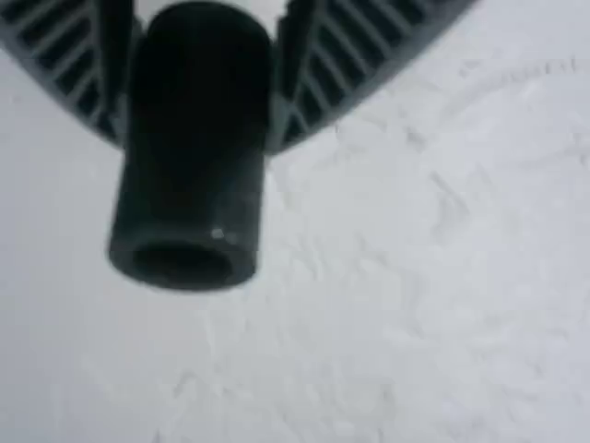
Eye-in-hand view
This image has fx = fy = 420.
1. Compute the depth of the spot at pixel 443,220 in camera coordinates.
I'd say 8.4 inches.
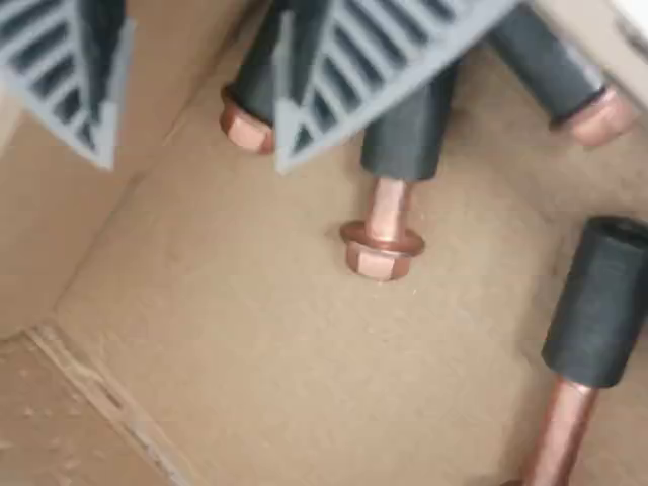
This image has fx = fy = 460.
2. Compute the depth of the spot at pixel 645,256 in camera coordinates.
I'd say 3.9 inches.
